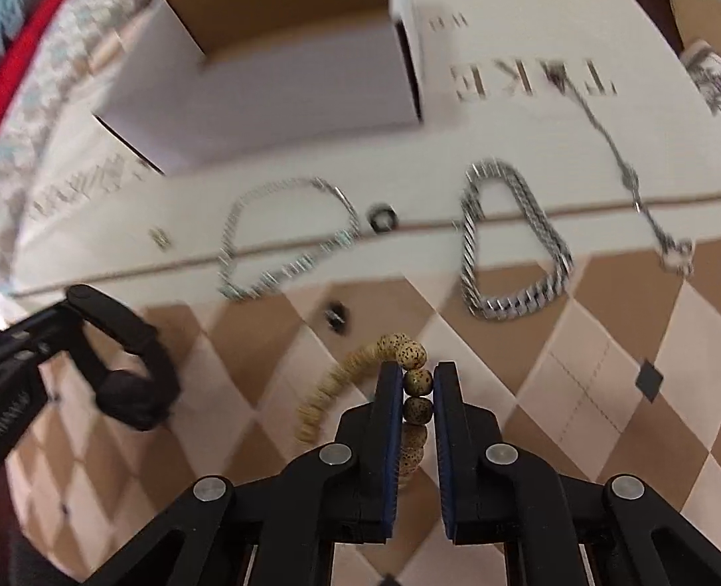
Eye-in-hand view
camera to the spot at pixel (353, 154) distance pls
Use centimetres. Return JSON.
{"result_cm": 21.1}
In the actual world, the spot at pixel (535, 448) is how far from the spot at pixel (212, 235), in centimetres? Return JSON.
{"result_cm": 19.8}
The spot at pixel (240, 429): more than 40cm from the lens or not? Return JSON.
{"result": false}
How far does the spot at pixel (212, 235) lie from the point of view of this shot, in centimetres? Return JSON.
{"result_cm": 22.3}
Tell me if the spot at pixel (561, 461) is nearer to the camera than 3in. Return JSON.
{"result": false}
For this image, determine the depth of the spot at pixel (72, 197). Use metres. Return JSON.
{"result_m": 0.284}
